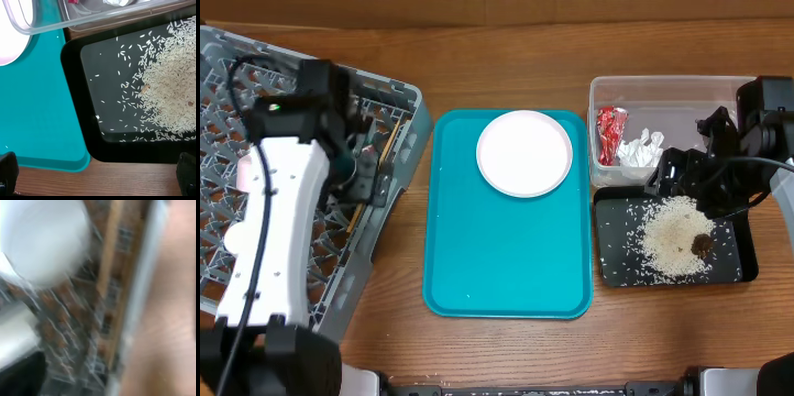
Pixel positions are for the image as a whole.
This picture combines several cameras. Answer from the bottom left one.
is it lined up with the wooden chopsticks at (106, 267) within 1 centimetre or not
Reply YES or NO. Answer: NO
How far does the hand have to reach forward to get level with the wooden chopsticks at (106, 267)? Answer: ~18.0 centimetres
